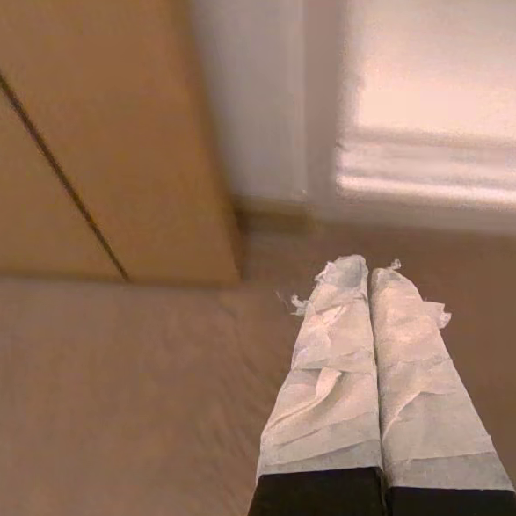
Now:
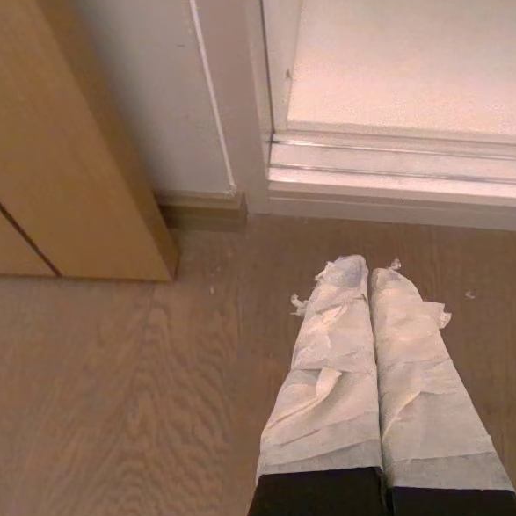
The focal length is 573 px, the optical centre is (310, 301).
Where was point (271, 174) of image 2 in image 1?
[337, 181]
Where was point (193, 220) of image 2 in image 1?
[261, 225]
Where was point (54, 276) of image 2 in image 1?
[120, 277]
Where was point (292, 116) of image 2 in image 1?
[360, 123]
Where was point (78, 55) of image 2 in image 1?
[193, 62]
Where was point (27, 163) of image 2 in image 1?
[122, 167]
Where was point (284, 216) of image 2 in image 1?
[349, 223]
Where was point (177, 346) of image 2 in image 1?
[245, 352]
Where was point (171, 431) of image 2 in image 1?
[242, 437]
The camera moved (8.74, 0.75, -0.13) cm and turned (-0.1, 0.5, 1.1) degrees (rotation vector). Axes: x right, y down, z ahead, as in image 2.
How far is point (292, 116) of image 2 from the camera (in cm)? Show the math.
In image 1: (360, 123)
Lens distortion: small
Without the rotation = (360, 123) rotated by (0.1, -0.5, -1.1) degrees = (352, 121)
Disparity in x = 352 - 292 = 60 px
Pixels from centre = 352 - 310 = 42 px
Depth = (focal length * move right - pixels from centre * move ahead) / disparity = (573 * 8.74 - 42 * (-0.13)) / 60 = (5008.02 - (-5.46)) / 60 = 5013.48 / 60 = 83.6 cm
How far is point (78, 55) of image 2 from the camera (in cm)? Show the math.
In image 1: (193, 62)
Lens distortion: small
Without the rotation = (193, 62) rotated by (0.1, -0.5, -1.1) degrees = (183, 63)
Disparity in x = 183 - 78 = 105 px
Pixels from centre = 183 - 310 = -127 px
Depth = (focal length * move right - pixels from centre * move ahead) / disparity = (573 * 8.74 - (-127) * (-0.13)) / 105 = (5008.02 - 16.51) / 105 = 4991.51 / 105 = 47.5 cm
